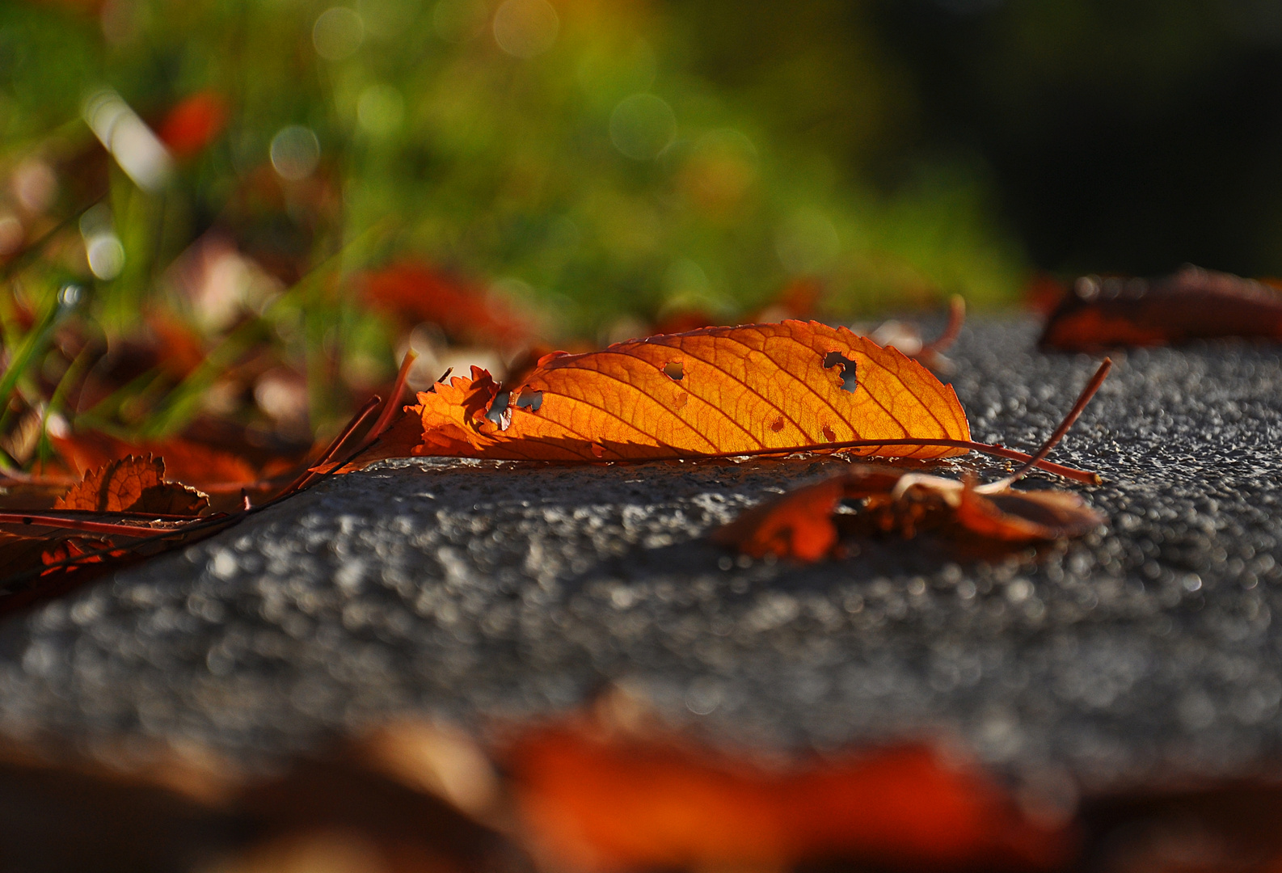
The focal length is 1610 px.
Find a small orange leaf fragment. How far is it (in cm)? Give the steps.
Pixel: (699, 402)
Opposite edges: (360, 459), (950, 387)
Span in pixels = √((950 - 360)² + (459 - 387)²) = 594 px
Real span ≈ 7.8 cm
Distance = focal length × real span / span in pixels = 1610 × 7.8 / 594 = 21.1 cm
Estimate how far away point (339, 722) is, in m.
0.160
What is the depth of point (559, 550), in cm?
18.9
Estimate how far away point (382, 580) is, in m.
0.182
